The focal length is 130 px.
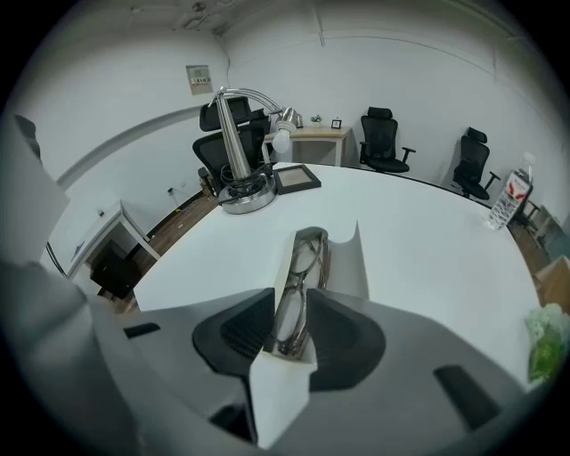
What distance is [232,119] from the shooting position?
0.217 metres

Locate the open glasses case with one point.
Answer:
(355, 263)

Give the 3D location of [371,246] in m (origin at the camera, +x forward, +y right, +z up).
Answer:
(0.186, 0.129, -0.034)

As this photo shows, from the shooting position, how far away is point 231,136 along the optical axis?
235 millimetres

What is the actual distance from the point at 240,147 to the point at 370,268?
0.329 m

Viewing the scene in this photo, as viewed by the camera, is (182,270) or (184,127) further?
(184,127)

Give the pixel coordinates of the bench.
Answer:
(427,241)

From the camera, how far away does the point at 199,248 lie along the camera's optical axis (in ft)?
0.746

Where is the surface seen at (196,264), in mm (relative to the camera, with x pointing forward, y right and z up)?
(202, -162, -70)

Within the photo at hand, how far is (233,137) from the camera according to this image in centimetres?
23.8

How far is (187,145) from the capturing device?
163.1 centimetres

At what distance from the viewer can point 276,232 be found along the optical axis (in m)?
0.236

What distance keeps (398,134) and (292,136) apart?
1516 mm

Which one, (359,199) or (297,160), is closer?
(359,199)

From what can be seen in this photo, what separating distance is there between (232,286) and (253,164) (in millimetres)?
1061

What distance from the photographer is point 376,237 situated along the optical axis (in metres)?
0.196

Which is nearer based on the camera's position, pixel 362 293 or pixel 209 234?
pixel 362 293

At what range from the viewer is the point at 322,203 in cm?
28.1

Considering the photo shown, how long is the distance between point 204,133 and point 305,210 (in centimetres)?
263.1
